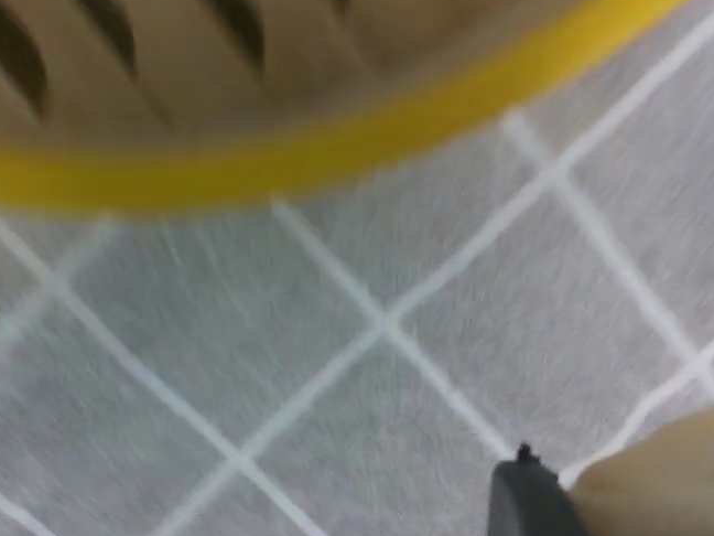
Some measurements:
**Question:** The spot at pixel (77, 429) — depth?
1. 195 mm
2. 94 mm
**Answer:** 1.

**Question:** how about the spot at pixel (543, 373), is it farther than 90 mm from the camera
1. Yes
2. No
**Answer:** 1.

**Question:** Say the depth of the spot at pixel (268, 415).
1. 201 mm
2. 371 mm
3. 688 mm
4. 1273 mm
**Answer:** 1.

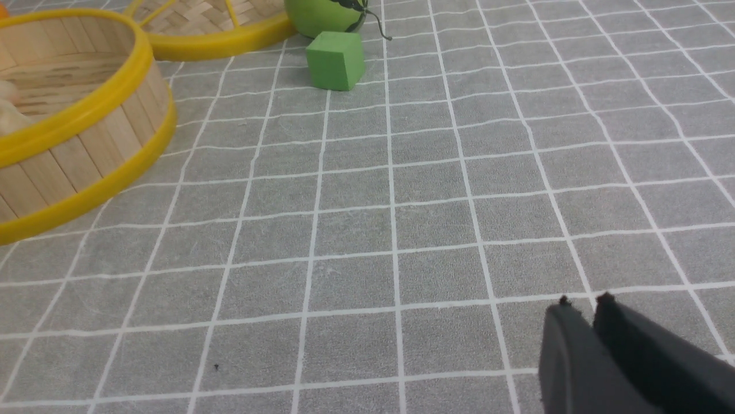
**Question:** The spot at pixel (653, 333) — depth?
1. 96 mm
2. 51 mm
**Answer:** 1.

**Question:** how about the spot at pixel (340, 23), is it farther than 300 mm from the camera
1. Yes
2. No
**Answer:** 1.

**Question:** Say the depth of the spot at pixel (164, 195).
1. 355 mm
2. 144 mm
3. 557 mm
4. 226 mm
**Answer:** 1.

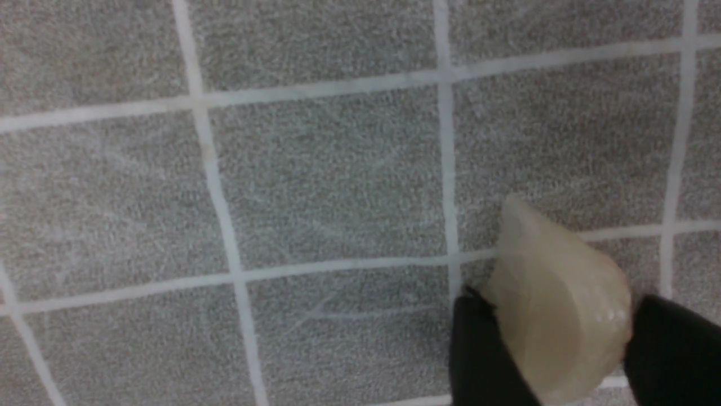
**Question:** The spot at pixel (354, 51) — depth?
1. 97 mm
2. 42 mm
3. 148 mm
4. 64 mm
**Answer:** 1.

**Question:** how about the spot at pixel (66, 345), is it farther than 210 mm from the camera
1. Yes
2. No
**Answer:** 2.

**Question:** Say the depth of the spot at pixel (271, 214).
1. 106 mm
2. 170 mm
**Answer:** 1.

